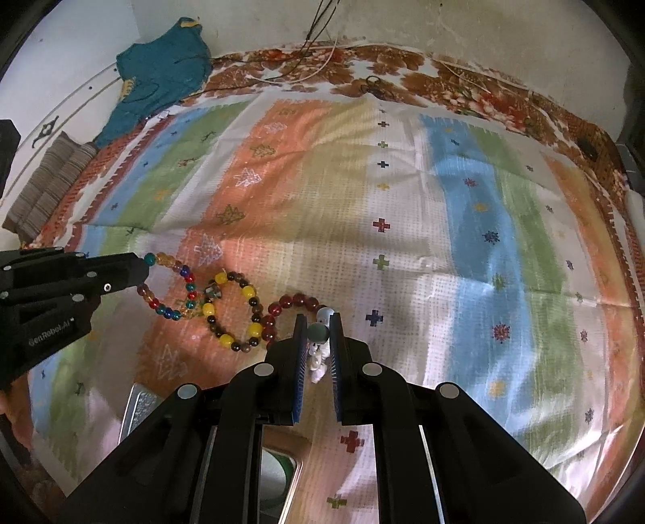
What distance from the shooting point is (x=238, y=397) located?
64 millimetres

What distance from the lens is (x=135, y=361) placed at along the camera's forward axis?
0.647 ft

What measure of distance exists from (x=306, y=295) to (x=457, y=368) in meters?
0.165

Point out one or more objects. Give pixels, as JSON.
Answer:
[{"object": "multicoloured bead bracelet", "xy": [173, 282]}, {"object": "bead bracelets", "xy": [238, 310]}]

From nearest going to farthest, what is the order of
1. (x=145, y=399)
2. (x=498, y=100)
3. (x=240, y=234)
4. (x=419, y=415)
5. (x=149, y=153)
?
(x=419, y=415)
(x=145, y=399)
(x=240, y=234)
(x=149, y=153)
(x=498, y=100)

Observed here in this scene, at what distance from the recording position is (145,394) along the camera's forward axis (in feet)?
0.468

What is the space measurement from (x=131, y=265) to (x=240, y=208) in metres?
0.195

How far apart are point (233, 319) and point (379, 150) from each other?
0.314m

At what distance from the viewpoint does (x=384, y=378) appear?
7.3 cm

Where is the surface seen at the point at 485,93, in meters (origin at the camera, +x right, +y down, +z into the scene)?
(0.466, -0.485, 0.464)

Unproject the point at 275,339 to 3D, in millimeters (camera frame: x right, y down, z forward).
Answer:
(-43, 71, 220)

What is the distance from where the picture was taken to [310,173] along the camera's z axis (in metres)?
0.329

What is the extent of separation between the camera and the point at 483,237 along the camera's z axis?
0.258 m

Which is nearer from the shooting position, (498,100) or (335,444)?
(335,444)

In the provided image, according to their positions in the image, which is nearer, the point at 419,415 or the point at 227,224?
the point at 419,415

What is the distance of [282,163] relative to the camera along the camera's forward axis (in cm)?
34.5

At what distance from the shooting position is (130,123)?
50.2cm
